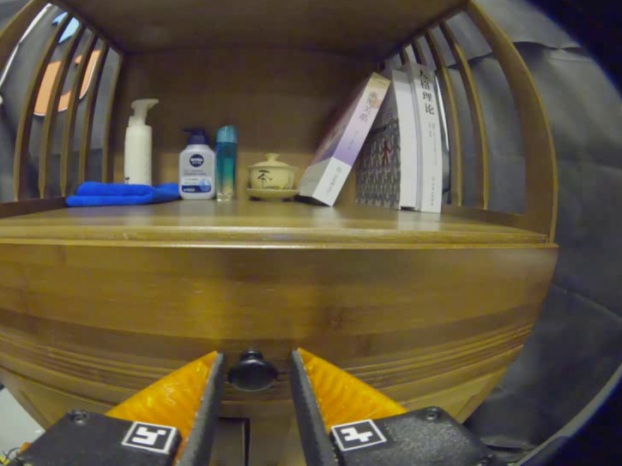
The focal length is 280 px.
What is the distance between the lidded cup at pixel [272, 175] and the small white bottle at pixel [196, 165], measured point to point? Answer in m. Digits only. 0.124
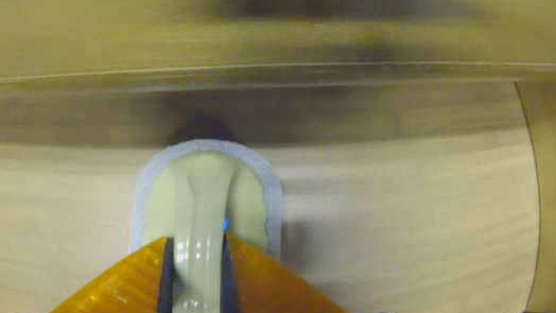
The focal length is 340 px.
What is the distance between the open wooden drawer at pixel [37, 216] and the pale green cup at pixel [196, 216], measured point to point? Answer in m. Digits only. 0.133
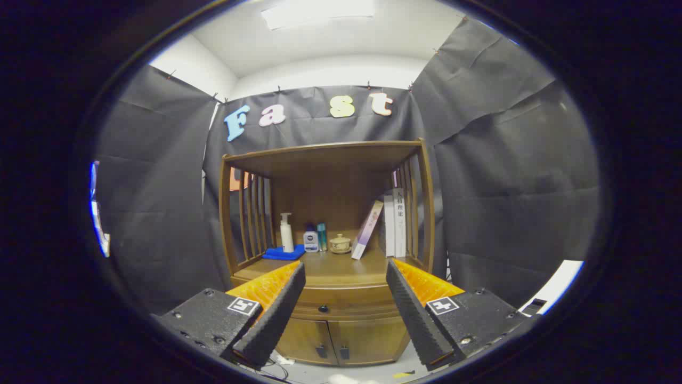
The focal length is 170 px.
What is the distance between the drawer at pixel [341, 309] and the spot at pixel [448, 239], measured point to point? Answer in m. Digits only. 0.896
